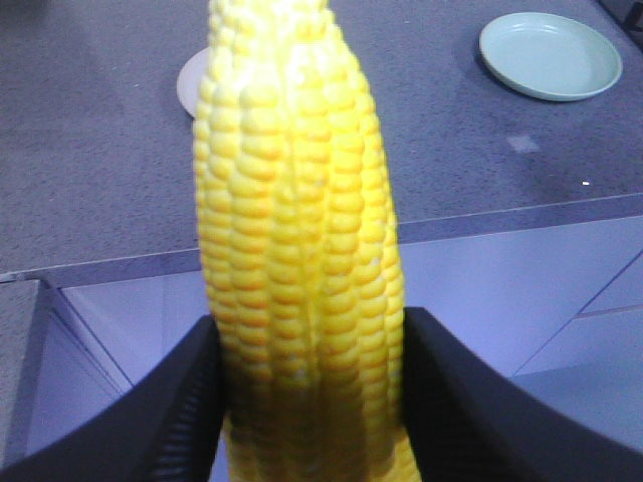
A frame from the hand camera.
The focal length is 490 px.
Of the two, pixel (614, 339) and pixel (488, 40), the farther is pixel (614, 339).
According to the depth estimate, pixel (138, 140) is 59.6 centimetres from the camera.
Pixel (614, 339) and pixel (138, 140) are 96.7 centimetres apart.
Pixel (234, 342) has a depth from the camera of 9.9 centimetres.
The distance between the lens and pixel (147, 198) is 54.5 centimetres.
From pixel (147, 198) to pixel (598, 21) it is 72.6 centimetres.
